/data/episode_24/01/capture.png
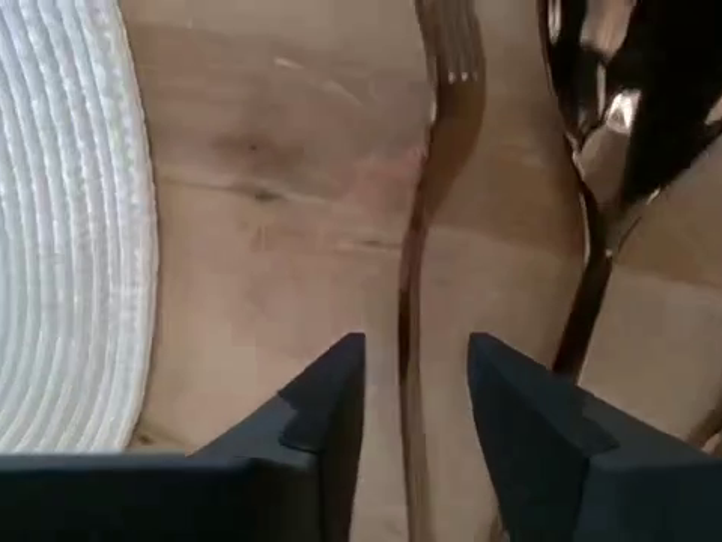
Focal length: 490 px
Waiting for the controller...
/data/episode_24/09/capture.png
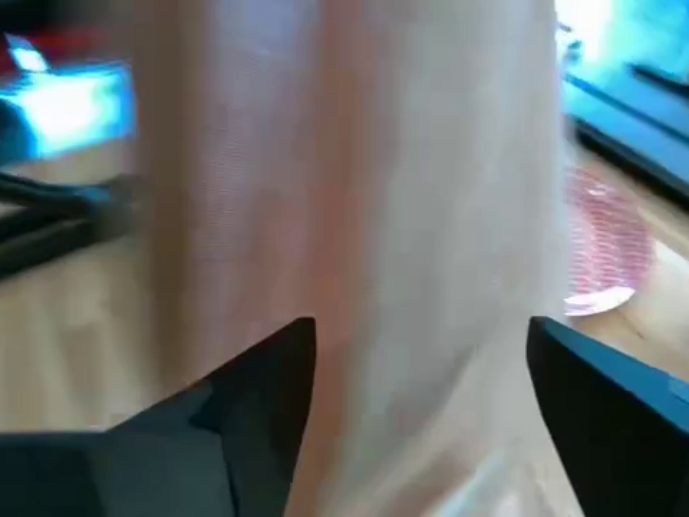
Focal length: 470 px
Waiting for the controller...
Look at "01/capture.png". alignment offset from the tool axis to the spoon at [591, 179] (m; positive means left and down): (-0.03, -0.04)
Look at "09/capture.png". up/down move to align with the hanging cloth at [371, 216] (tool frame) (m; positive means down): -0.02
